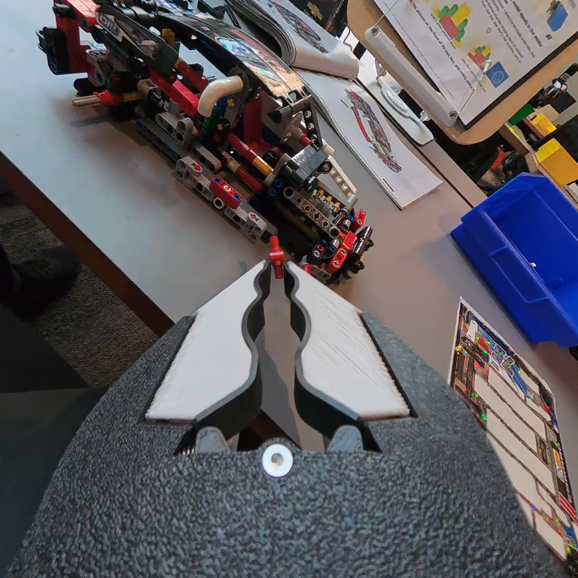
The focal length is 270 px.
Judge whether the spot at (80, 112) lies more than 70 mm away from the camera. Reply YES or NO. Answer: YES
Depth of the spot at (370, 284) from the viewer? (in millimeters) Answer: 241 mm
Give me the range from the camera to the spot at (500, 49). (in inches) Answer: 17.4 in
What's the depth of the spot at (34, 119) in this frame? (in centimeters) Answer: 14.5 cm
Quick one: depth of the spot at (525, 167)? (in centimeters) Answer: 157.1 cm
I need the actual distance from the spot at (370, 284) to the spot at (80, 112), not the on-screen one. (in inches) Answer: 9.6 in
